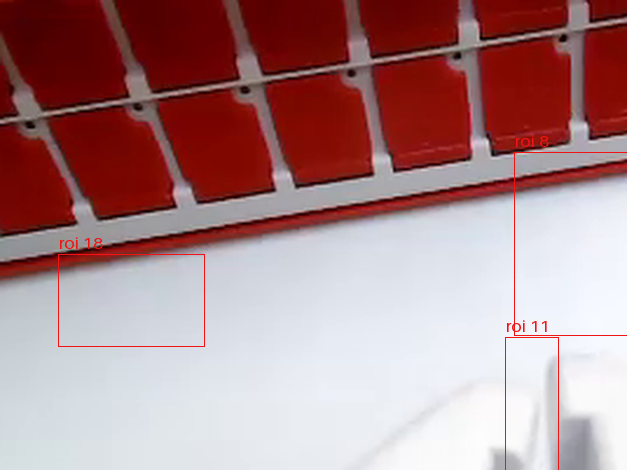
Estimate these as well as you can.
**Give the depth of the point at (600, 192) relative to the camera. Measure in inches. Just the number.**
10.1

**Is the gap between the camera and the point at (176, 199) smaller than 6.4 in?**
nope

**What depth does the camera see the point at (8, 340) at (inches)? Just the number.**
11.0

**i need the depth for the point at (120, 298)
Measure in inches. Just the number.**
10.9

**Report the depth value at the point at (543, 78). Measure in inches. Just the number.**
9.3

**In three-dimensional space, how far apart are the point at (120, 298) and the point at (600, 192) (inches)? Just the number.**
6.3

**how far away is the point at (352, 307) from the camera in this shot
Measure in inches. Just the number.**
10.4

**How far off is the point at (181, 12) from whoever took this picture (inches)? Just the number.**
8.9

